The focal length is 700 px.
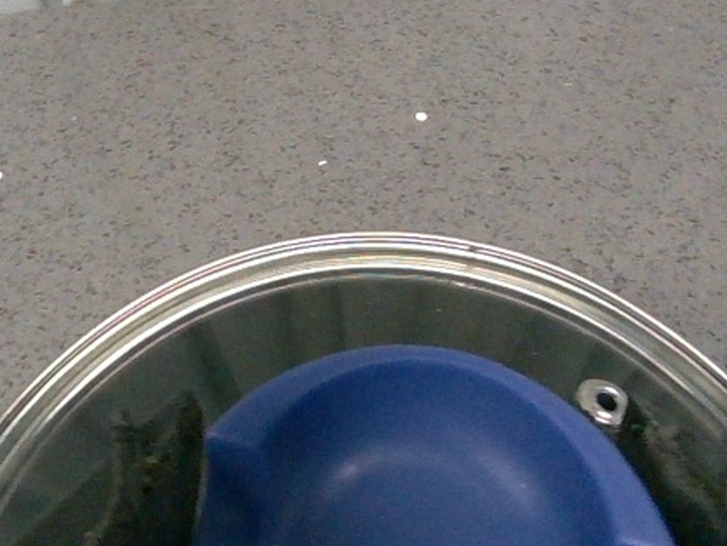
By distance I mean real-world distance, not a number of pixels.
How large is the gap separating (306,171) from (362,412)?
0.214m

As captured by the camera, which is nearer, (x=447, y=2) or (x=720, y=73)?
(x=720, y=73)

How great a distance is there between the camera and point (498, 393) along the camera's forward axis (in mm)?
82

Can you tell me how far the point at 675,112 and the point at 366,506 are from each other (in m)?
0.290

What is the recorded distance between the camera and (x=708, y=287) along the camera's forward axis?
0.260 m

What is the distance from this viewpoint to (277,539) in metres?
0.080

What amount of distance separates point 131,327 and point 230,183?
0.146m

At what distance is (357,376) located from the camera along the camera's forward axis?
3.32 inches

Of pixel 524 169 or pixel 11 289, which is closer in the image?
pixel 11 289

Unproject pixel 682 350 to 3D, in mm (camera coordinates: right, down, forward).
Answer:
(65, 16, 142)

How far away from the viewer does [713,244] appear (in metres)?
0.273

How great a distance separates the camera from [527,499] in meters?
0.080

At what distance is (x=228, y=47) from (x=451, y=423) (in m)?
0.293

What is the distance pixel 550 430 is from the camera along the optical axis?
79 mm

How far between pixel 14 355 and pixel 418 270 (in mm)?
160

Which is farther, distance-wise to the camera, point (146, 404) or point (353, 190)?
point (353, 190)

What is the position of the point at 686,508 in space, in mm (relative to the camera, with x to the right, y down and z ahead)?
(37, 27, 80)

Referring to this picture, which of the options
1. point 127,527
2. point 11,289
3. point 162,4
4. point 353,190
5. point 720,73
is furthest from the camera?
point 162,4

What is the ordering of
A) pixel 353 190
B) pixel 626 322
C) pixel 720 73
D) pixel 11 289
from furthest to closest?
pixel 720 73
pixel 353 190
pixel 11 289
pixel 626 322

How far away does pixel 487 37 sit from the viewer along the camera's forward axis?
345mm

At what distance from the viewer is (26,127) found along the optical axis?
304 millimetres

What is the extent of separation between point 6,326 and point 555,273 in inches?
7.65

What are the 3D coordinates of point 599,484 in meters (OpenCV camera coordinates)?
(0.025, 0.022, 0.074)
